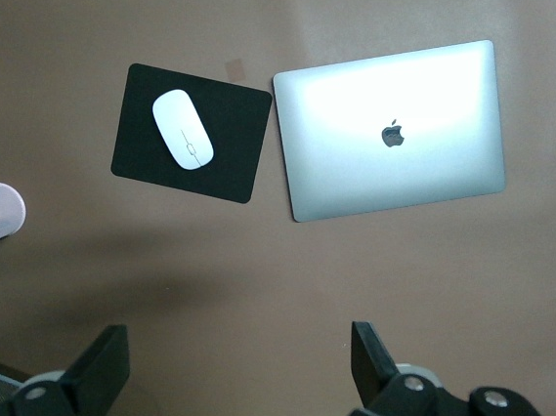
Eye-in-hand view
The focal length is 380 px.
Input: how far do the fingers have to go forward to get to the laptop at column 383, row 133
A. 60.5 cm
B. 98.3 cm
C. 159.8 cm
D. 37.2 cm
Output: D
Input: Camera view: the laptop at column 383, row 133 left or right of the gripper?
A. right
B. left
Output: A
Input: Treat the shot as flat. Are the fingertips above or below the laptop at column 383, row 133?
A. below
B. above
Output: A
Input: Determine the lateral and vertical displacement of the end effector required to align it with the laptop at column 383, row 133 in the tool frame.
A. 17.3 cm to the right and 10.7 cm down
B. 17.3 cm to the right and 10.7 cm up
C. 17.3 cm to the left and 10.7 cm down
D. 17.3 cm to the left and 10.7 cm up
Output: B
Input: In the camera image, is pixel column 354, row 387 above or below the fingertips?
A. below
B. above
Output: A
